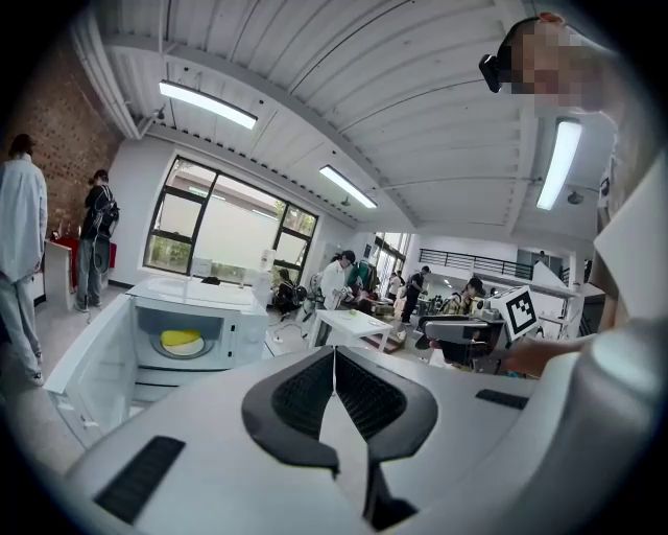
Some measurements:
Prompt: Camera distance of the spot at [291, 149]?
Response: 2.15 m

Prompt: Camera distance of the spot at [402, 150]?
Response: 1.62 m

Prompt: Camera distance of the spot at [241, 243]?
Response: 3.22 m

